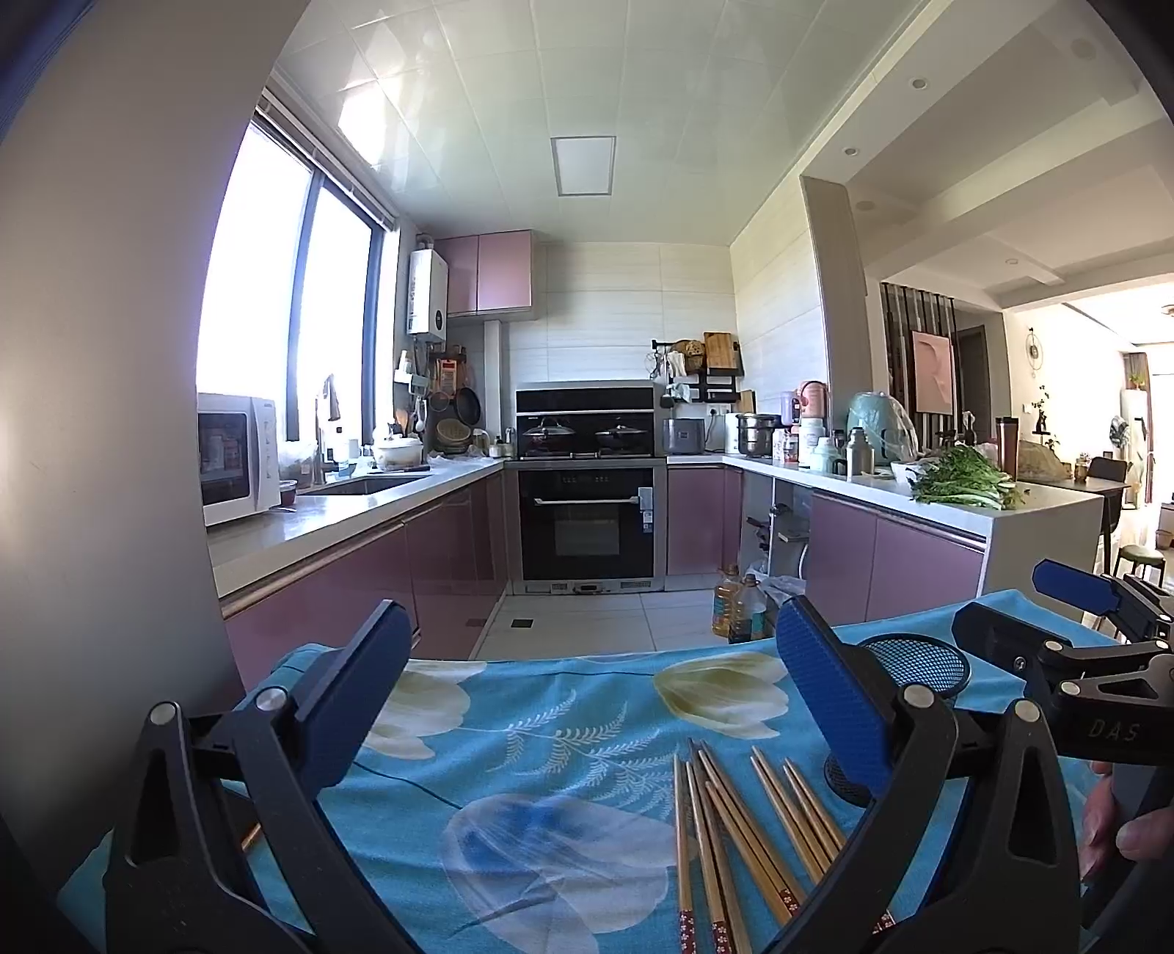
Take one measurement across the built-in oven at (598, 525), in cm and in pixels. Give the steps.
Physical size: about 83.6 cm
Edge pixels: (517, 527), (665, 525)
Size in pixels = sqrt((665 - 517)^2 + (527 - 525)^2) = 148 px
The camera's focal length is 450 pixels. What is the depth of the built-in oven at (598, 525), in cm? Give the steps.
Depth = focal length * physical size / size in pixels = 450 * 83.6 / 148 = 254.2 cm
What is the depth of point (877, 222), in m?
2.228
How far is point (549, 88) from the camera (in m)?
1.270
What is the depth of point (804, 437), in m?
1.854
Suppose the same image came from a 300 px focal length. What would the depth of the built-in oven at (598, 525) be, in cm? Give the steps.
Depth = focal length * physical size / size in pixels = 300 * 83.6 / 148 = 169.5 cm
